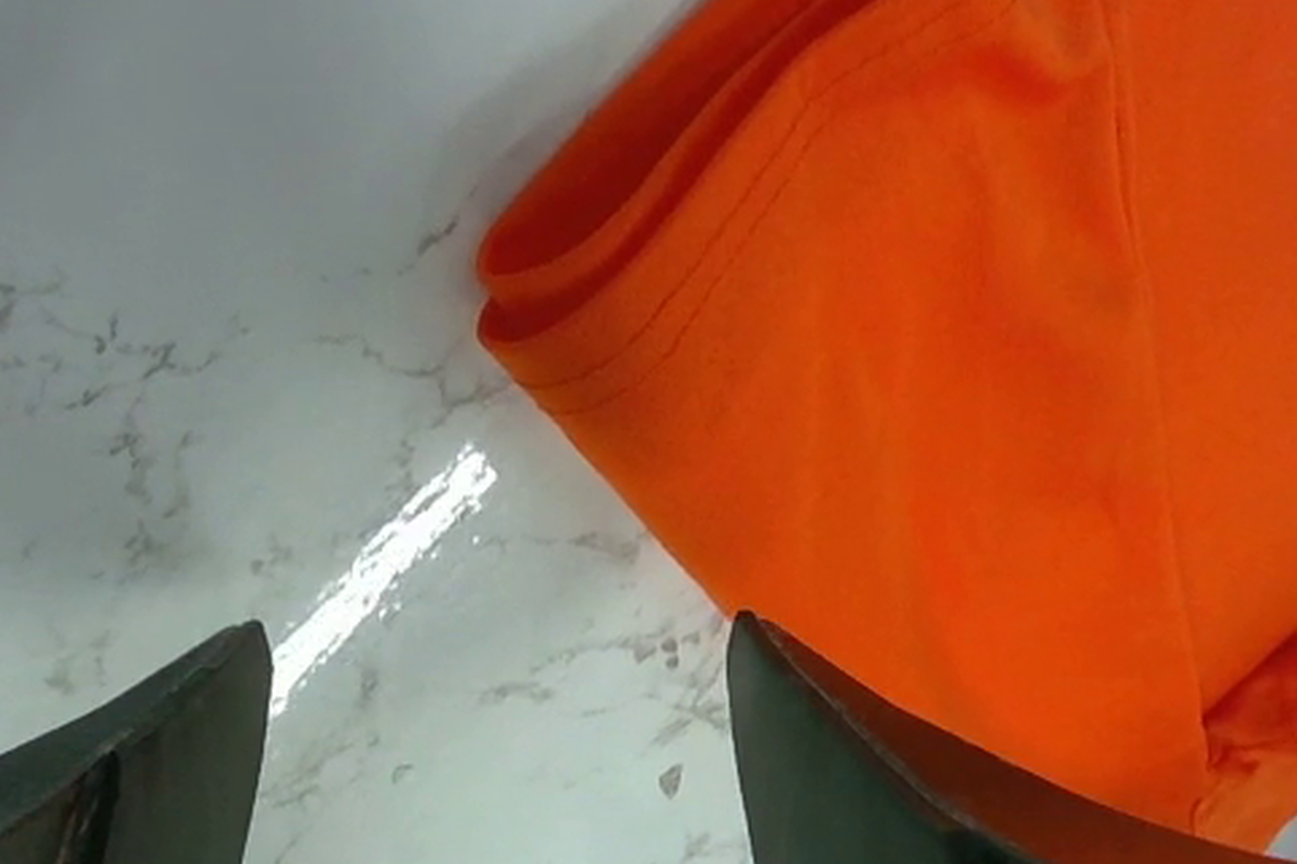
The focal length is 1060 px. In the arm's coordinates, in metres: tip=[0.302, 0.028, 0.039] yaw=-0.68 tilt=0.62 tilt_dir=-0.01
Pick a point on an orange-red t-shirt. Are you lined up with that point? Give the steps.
Orange-red t-shirt: pixel (929, 286)
Where the gripper would land, going straight down: (401, 551)
Gap right in the picture ≈ 0.106 m
Gap up in the picture ≈ 0.030 m
Picture right, in the arm's axes = (cos(yaw), sin(yaw)) = (cos(-0.68), sin(-0.68)) = (0.778, -0.629)
Picture up, in the arm's axes = (-sin(yaw), cos(yaw)) = (0.629, 0.778)
Move = gap right × picture right + gap up × picture up = 0.106 × (0.778, -0.629) + 0.030 × (0.629, 0.778) = (0.101, -0.043) m
Goal = tip + move = (0.302, 0.028) + (0.101, -0.043) = (0.403, -0.015) m
Distance to move = √(0.101² + (-0.043)²) = 0.110 m
Lined up (within 0.02 m)? 0.110 ≥ 0.02, so no
